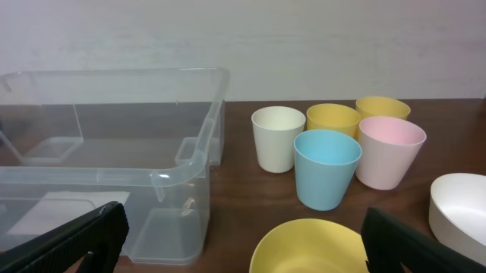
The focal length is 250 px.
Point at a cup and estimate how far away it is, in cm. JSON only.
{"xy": [328, 150], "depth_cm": 32.1}
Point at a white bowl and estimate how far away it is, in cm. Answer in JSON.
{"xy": [458, 189], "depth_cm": 29.0}
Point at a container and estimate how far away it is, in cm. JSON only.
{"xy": [112, 136], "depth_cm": 46.3}
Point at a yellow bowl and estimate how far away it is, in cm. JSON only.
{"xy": [309, 246], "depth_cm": 24.9}
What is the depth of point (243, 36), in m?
0.534
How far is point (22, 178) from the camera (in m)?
0.179
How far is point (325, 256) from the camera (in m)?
0.246
